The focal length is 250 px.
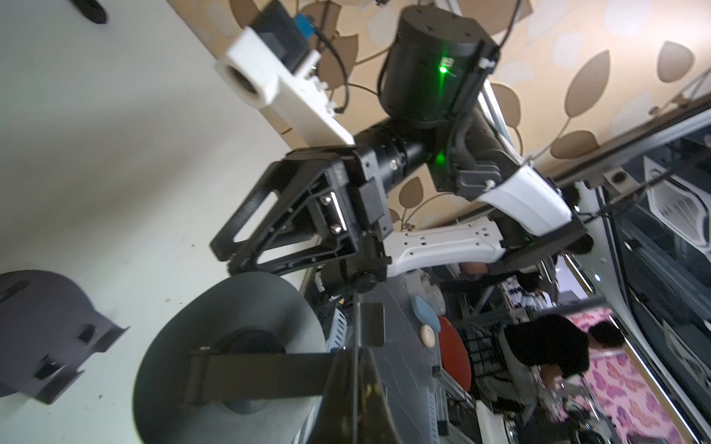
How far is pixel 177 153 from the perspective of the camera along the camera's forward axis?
35.6 cm

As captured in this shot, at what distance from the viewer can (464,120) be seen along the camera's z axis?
207 millimetres

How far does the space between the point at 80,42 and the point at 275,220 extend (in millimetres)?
393

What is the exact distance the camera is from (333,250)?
0.577 feet

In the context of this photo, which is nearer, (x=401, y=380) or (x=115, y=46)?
(x=115, y=46)

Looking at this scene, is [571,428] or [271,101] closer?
[271,101]

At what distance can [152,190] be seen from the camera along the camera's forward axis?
30.9 cm

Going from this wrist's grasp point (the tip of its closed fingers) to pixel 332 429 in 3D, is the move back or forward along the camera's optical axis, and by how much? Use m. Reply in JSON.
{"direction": "back", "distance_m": 0.035}

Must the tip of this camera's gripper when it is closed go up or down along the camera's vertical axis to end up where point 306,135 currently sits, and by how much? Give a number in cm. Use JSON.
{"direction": "up", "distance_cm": 11.3}

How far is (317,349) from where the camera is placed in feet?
0.490

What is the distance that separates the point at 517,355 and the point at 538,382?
0.892 feet

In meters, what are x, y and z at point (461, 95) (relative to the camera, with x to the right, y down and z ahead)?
(0.083, -0.092, 0.193)

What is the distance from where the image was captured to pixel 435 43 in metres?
0.173

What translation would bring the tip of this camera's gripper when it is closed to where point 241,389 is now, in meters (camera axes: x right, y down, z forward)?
(-0.047, 0.014, 0.006)

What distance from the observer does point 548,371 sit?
2.077m

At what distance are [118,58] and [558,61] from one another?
75.6 centimetres

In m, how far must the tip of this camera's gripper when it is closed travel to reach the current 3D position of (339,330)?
0.395

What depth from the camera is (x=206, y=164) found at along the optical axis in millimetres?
387

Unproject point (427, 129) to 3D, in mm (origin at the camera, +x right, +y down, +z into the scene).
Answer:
(67, -80, 230)

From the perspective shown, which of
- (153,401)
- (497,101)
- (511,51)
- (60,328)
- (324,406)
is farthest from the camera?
(497,101)

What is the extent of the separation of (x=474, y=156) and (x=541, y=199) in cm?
11.4

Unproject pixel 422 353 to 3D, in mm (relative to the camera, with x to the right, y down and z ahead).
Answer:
(191, 350, 704)

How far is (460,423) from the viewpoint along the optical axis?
0.709 metres

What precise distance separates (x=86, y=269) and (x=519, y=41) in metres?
0.733

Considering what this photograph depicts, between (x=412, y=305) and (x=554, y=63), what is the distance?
2.075 feet

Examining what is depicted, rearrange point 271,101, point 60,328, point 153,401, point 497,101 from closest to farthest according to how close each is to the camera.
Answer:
point 153,401
point 271,101
point 60,328
point 497,101

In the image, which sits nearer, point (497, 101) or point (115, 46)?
point (115, 46)
